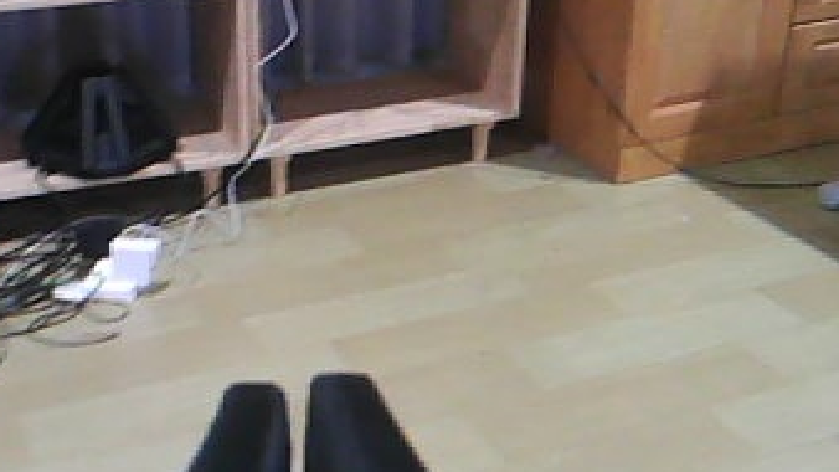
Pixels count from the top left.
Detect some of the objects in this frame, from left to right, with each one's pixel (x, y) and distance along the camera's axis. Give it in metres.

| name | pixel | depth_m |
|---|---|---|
| black bag | [98, 122] | 2.208 |
| white power adapter | [127, 272] | 2.060 |

